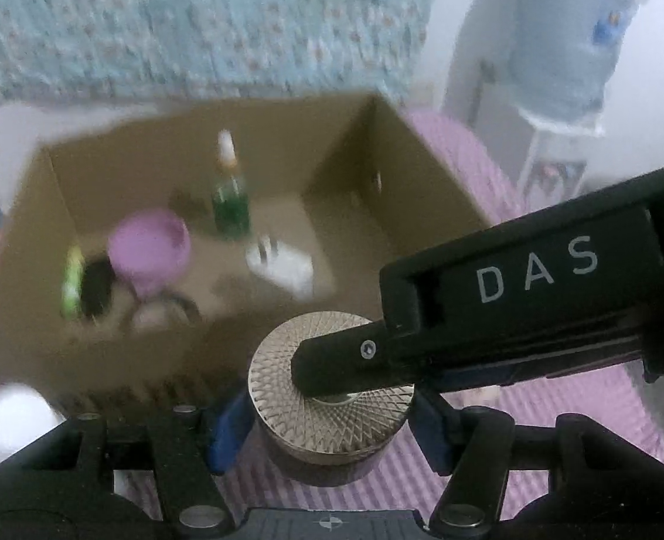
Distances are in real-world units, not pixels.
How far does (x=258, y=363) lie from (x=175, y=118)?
0.876 feet

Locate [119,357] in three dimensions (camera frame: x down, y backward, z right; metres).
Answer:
(0.043, -0.200, -0.107)

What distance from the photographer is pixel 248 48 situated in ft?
2.809

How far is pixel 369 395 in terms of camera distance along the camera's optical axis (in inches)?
5.33

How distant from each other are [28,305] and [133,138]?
0.164m

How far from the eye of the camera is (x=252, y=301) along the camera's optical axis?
1.116ft

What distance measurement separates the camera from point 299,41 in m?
0.873

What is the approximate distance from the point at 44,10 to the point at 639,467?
105.1 cm

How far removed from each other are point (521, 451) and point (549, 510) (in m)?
0.033

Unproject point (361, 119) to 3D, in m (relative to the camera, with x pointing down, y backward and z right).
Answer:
(-0.138, -0.388, 0.027)

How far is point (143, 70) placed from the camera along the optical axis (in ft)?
2.707

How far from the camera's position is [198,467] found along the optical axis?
0.248 feet

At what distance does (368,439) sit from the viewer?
126 millimetres

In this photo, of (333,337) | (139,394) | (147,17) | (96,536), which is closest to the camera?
(96,536)

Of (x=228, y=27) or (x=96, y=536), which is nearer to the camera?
(x=96, y=536)

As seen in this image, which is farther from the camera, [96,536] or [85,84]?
[85,84]

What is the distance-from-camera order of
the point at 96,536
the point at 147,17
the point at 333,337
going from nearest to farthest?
the point at 96,536 < the point at 333,337 < the point at 147,17

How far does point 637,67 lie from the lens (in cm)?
106.1

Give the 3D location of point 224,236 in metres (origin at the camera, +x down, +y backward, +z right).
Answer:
(-0.030, -0.379, -0.094)

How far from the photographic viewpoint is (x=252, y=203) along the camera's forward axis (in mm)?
419

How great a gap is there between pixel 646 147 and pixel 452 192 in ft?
5.237

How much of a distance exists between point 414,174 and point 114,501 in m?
0.315
